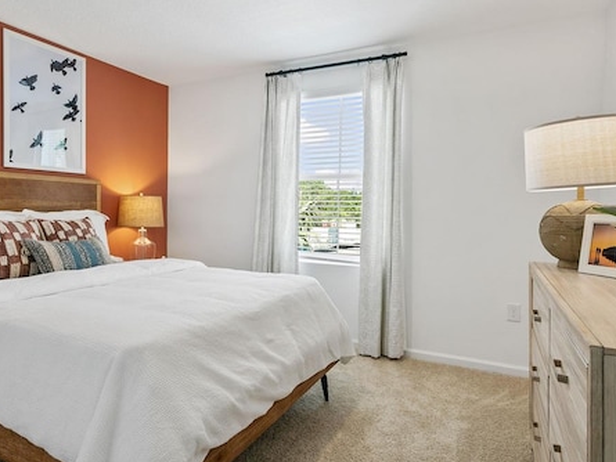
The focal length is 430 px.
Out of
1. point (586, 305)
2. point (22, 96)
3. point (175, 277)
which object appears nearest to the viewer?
point (586, 305)

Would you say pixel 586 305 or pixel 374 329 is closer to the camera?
pixel 586 305

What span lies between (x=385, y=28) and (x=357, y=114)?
715mm

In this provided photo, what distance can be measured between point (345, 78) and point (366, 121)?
0.46m

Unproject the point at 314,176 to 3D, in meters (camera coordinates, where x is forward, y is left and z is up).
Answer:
(3.77, -0.05, 0.48)

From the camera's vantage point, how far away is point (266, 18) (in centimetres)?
285

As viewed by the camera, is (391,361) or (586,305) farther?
(391,361)

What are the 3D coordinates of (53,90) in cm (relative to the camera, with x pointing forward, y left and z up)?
(315, 198, 109)

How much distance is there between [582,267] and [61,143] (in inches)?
136

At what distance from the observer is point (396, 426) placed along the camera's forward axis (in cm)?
229

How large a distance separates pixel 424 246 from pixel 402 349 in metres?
0.80

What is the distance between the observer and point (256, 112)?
391 centimetres

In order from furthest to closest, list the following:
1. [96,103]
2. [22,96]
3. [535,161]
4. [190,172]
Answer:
[190,172]
[96,103]
[22,96]
[535,161]

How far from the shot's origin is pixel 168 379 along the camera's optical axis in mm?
1306

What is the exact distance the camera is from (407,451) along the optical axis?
2.06 meters

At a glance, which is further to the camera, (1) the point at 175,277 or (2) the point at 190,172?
(2) the point at 190,172

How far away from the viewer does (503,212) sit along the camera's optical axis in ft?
10.3

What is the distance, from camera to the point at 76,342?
1.37m

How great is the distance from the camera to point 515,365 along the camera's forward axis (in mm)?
3120

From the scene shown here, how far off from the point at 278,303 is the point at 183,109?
2924mm

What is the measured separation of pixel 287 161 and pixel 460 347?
6.60 feet

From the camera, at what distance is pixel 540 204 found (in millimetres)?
3036

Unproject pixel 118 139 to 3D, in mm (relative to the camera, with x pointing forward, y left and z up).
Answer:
(3760, 1737, 843)
